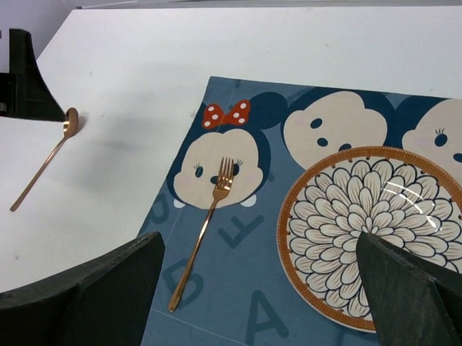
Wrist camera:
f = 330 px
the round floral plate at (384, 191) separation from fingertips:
274 millimeters
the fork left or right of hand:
Left
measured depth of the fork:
454 millimeters
